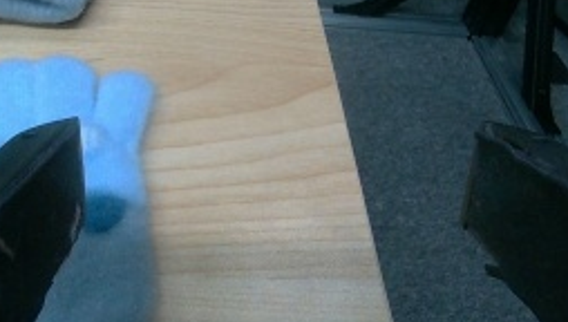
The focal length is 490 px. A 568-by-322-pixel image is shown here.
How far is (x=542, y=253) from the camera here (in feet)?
0.260

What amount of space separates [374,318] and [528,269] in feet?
0.176

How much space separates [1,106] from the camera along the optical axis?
0.141 meters

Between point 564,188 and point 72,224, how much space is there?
0.079 m

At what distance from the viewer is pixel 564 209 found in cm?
7.4

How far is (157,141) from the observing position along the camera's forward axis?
0.501 ft

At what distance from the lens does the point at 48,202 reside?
0.075 metres

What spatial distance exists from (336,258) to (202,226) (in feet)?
0.124

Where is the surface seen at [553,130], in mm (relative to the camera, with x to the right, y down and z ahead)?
(559, -66, 1087)

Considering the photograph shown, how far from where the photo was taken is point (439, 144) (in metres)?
1.044

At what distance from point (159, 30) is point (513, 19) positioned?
138.0cm

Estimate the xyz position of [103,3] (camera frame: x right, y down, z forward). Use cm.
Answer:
(-7.7, -6.7, 19.6)

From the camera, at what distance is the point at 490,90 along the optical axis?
3.878 feet

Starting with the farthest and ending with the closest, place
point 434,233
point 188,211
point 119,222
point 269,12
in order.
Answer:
point 434,233, point 269,12, point 188,211, point 119,222

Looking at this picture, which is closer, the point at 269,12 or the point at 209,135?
the point at 209,135

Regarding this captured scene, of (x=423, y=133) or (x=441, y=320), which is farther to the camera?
(x=423, y=133)

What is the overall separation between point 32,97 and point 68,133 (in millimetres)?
75

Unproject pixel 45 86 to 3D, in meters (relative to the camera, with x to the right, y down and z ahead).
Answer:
(-0.077, -0.024, 0.149)

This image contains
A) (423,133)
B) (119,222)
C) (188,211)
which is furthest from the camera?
(423,133)

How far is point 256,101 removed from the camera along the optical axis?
6.75 inches

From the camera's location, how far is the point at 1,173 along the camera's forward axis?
68 mm

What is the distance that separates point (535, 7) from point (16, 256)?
117.0 cm
